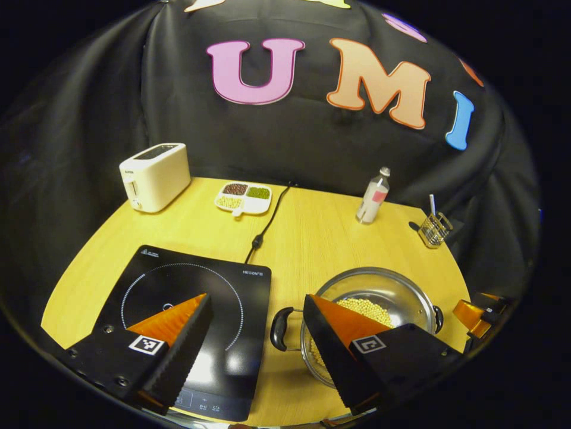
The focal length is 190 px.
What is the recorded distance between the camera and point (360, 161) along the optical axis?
58.7 cm

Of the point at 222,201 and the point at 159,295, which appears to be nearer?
the point at 159,295

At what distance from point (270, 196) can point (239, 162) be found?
0.194 meters

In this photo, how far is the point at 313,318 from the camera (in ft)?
0.411

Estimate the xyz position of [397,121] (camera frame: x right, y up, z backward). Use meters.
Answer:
(0.377, 0.332, -0.469)

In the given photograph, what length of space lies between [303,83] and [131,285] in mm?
674

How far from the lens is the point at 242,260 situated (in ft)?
1.244

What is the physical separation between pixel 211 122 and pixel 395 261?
2.402 ft

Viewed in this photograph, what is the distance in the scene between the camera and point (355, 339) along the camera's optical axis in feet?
0.263

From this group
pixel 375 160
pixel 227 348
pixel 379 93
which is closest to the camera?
pixel 227 348

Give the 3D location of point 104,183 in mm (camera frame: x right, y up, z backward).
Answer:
(-588, 122, -410)

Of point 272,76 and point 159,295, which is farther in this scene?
point 272,76

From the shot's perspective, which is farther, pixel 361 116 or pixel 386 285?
pixel 361 116

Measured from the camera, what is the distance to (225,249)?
0.396m

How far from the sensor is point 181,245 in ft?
1.241

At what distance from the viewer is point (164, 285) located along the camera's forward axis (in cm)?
23.3

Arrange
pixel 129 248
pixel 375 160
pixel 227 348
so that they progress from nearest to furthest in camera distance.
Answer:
1. pixel 227 348
2. pixel 129 248
3. pixel 375 160

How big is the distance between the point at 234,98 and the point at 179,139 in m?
0.270

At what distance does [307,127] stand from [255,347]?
24.13 inches

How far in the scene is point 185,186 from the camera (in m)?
0.565

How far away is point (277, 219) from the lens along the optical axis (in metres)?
0.516

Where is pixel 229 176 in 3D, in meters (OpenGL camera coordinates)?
(-0.206, 0.161, -0.673)

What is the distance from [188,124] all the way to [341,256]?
2.195 ft
